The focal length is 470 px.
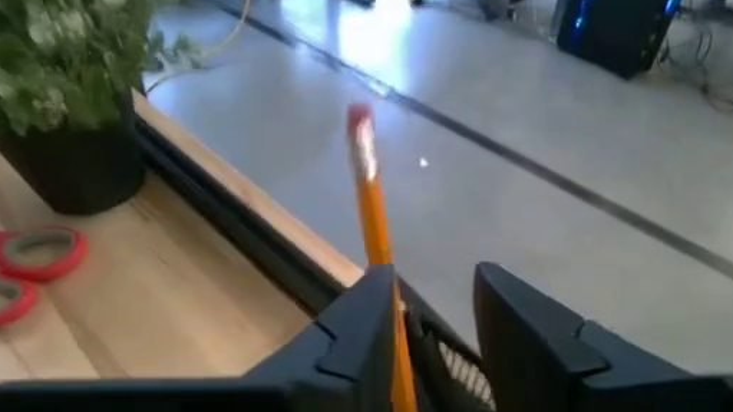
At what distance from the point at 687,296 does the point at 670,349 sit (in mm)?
210

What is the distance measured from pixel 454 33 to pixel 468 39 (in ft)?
0.312

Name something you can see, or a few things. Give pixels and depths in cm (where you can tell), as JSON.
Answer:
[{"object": "black mesh organizer", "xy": [452, 358]}, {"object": "orange pencil", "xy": [376, 230]}, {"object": "potted plant", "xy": [29, 45], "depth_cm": 20.6}]

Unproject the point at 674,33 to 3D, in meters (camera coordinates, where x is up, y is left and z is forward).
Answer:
(0.976, -1.748, 2.497)

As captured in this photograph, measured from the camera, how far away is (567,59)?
234.6 centimetres

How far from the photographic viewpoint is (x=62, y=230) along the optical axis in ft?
1.002

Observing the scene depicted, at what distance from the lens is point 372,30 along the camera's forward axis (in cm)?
255.7

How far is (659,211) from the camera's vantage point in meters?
1.528

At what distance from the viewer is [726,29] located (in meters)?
2.503

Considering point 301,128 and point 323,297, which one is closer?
point 323,297

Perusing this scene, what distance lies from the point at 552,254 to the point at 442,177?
1.554ft

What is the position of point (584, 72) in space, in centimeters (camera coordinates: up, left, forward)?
(66.6, -109.0, 224.2)

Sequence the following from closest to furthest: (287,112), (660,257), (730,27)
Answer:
(660,257) → (287,112) → (730,27)

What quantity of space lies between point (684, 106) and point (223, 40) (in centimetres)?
223.8

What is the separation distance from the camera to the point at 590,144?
1.814m

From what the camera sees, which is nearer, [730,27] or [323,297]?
[323,297]

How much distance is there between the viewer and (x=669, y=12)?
1.977 m

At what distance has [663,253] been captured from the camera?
1.387 m
